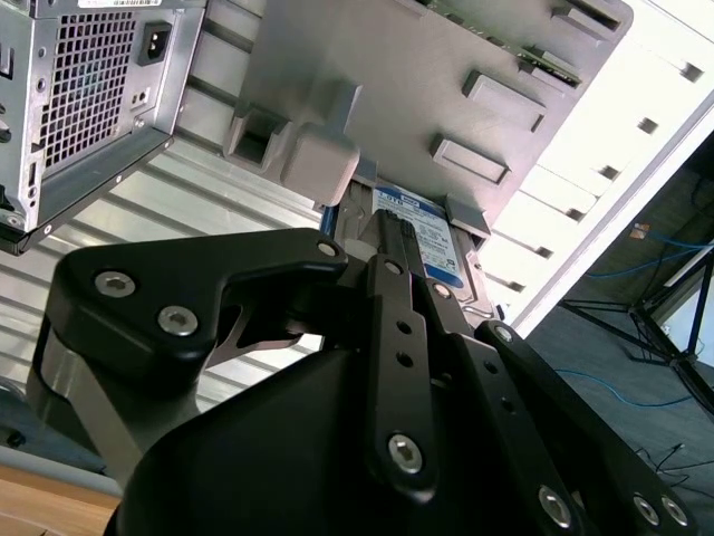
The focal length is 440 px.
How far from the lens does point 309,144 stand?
188 millimetres

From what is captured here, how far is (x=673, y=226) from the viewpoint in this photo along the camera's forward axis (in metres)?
1.231

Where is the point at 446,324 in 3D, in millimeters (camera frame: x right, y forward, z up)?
(23, 111, -15)

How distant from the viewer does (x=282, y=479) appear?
0.197 ft

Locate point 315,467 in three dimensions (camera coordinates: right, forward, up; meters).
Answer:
(-0.006, 0.064, -0.029)

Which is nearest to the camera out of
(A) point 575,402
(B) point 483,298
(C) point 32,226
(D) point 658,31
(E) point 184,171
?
(A) point 575,402

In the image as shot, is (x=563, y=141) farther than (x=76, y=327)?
Yes

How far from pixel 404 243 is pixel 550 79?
201 mm

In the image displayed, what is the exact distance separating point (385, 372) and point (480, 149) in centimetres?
27.8

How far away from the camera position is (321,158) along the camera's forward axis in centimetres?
19.1

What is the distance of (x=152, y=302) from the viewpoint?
2.95 inches

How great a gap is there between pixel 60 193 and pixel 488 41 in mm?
267

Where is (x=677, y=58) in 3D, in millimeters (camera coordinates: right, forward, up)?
(216, 293, 138)

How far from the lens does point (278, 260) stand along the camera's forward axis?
10.1cm

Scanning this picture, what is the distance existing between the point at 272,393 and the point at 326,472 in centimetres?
1.6

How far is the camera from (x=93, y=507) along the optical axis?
2.656 feet

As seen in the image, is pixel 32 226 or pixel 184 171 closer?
pixel 32 226

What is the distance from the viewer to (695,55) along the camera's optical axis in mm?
291

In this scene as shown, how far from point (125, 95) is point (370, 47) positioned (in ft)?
0.514

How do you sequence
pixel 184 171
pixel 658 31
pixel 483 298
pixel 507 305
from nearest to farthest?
1. pixel 483 298
2. pixel 658 31
3. pixel 184 171
4. pixel 507 305

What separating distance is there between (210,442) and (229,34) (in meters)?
0.305

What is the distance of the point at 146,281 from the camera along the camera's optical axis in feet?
0.258

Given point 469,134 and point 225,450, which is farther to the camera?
point 469,134
